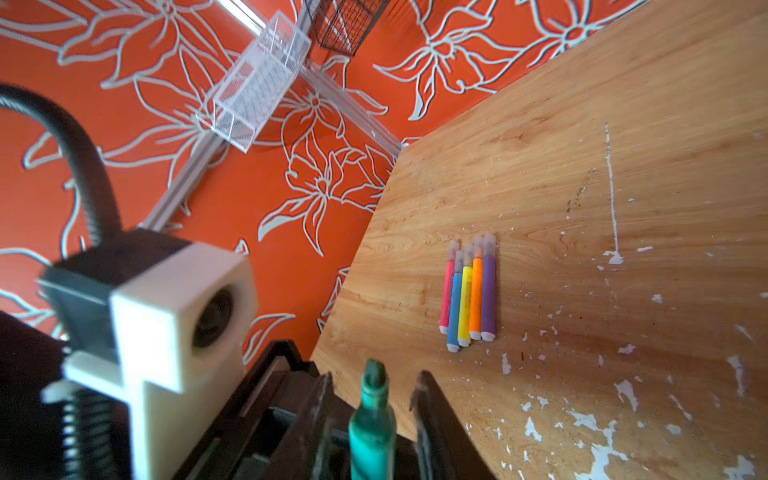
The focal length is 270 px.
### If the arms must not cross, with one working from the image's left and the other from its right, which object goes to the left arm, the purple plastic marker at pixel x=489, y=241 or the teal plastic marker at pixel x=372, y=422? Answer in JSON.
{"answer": "the teal plastic marker"}

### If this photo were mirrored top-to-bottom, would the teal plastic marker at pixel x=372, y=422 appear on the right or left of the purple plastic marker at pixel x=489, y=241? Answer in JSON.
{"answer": "left"}

